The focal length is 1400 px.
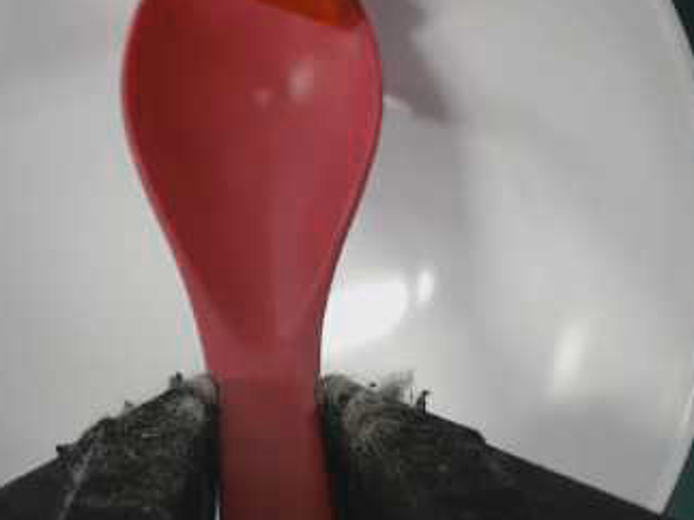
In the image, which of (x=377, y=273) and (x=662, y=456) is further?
(x=377, y=273)

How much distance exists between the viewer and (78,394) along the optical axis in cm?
24.6

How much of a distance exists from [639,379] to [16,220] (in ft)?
0.367

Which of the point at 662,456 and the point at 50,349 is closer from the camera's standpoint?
the point at 662,456

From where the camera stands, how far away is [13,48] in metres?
0.236

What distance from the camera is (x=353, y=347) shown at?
236 mm

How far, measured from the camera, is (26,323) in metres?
0.243

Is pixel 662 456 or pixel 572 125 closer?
pixel 662 456

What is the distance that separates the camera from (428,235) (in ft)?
0.759

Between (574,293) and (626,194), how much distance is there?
18mm

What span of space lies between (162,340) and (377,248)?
42 millimetres

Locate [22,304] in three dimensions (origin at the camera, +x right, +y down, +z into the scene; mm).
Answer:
(-57, 8, 243)

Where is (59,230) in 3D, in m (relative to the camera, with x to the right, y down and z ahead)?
(-0.051, -0.005, 0.243)

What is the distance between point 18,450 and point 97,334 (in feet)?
0.082

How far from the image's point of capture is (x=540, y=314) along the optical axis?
21.3 centimetres

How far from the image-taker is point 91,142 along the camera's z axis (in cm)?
24.3

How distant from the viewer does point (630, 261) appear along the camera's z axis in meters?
0.195
